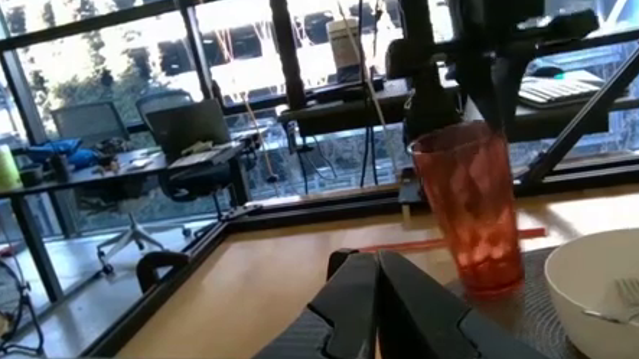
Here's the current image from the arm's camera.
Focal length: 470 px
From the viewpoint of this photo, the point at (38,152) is 2.58 m away.
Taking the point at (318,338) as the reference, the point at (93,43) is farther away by 3.51 m.
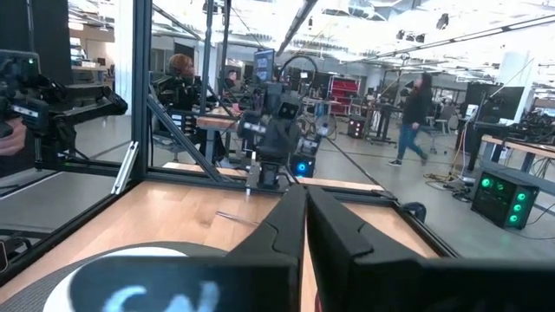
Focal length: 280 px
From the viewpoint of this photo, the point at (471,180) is 3.50 m away.
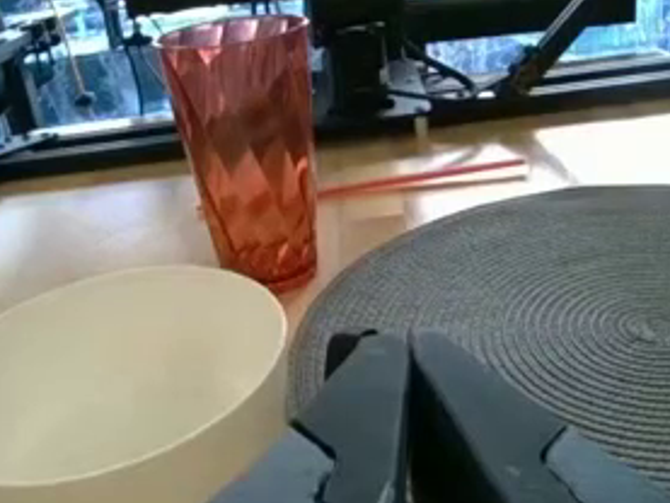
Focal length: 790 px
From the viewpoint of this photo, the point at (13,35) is 2.17 m away.
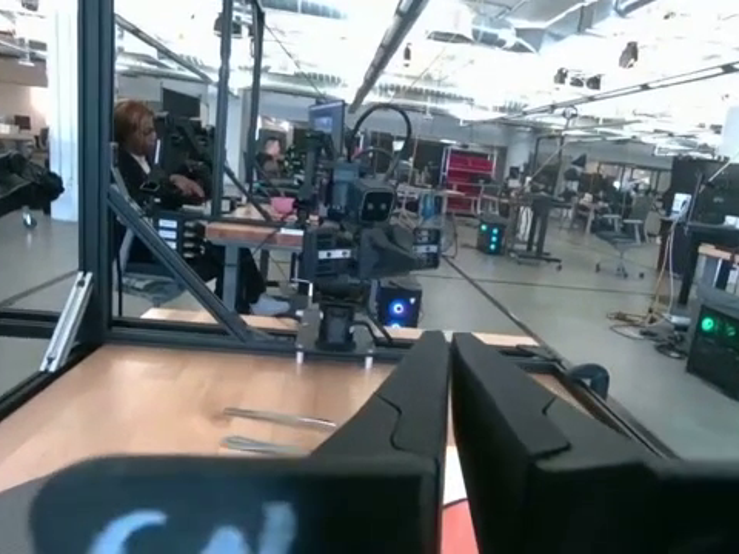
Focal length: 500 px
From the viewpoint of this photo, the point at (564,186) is 4.97 m away.
